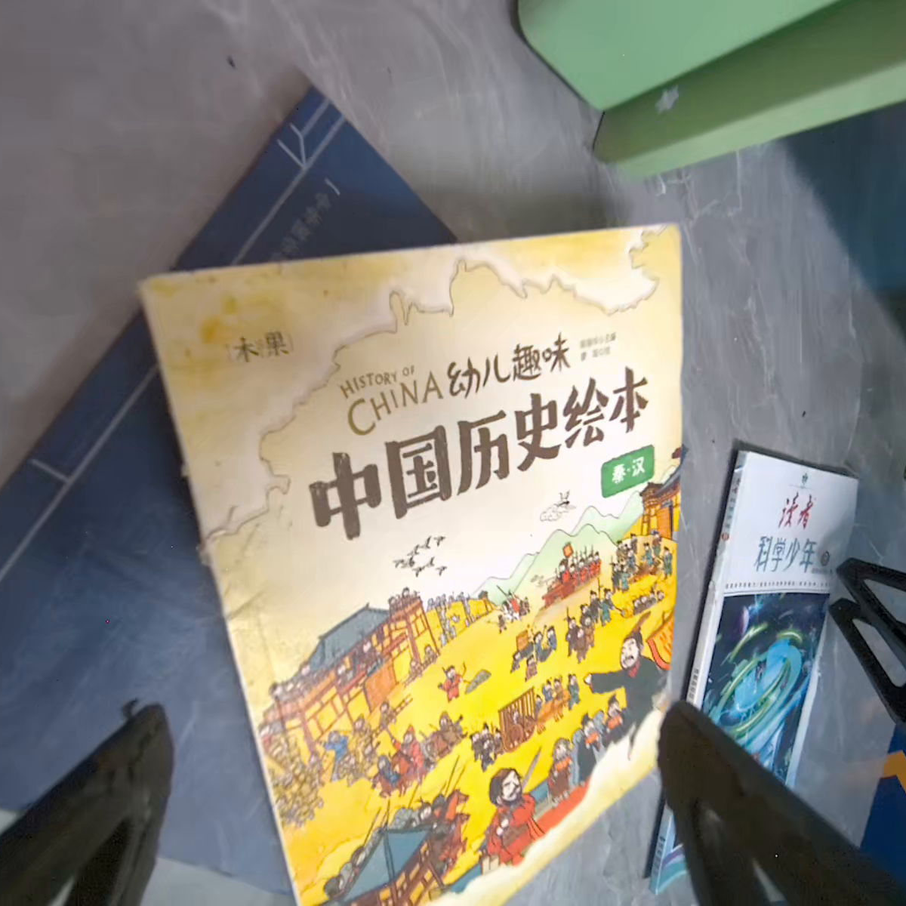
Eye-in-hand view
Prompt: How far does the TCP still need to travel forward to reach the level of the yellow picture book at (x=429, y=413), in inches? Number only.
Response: 3.0

